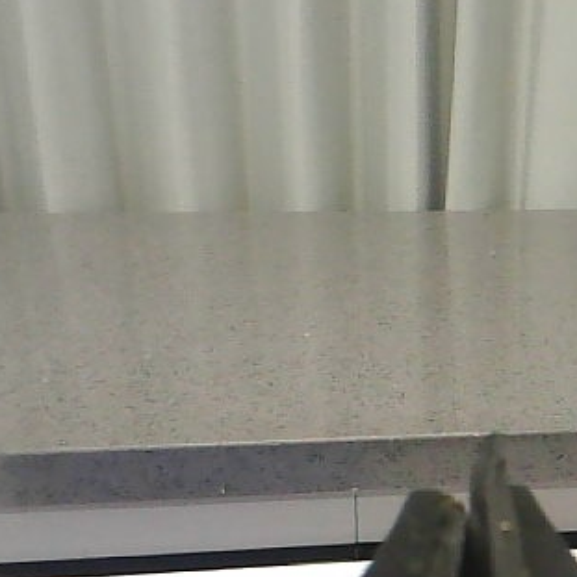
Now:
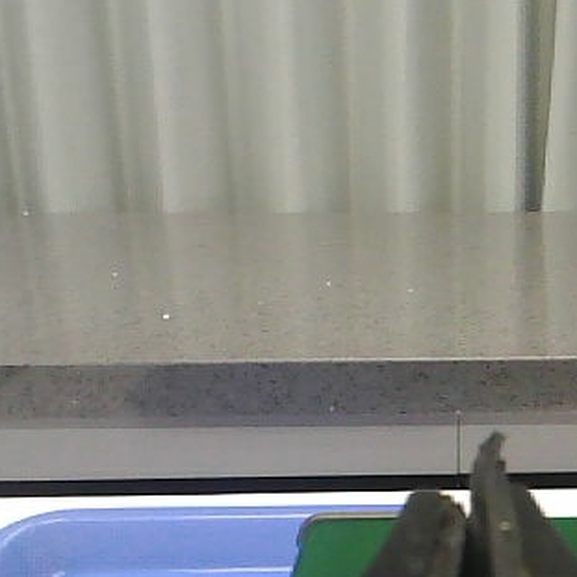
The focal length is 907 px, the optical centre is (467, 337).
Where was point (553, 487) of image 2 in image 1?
hidden
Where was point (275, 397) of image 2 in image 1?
[164, 481]
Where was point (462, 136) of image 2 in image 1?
[363, 131]
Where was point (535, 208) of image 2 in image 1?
[438, 207]
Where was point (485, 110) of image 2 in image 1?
[385, 105]
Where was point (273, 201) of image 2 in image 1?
[164, 199]
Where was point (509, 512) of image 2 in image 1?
on the gripper
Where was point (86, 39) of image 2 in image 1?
out of view
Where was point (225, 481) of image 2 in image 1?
[115, 561]
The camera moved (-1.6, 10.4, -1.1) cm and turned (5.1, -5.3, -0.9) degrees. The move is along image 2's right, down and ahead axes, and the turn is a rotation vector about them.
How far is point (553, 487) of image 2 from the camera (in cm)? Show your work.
Same point in image 1: hidden, so can't triangulate
Estimated depth ~ 63.4 cm
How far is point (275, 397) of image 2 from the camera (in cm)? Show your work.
Same point in image 1: (164, 481)
Lens distortion: small
With the camera's turn undone = (164, 481) rotated by (-5.1, 5.3, 0.9) degrees = (247, 556)
Disparity in y = 556 - 397 = 159 px
Pixels from centre = 556 - 337 = 219 px
Depth = (focal length * move down - pixels from centre * move ahead) / disparity = (907 * 10.4 - 219 * (-1.1)) / 159 = (9432.8 - (-240.9)) / 159 = 9673.7 / 159 = 60.8 cm
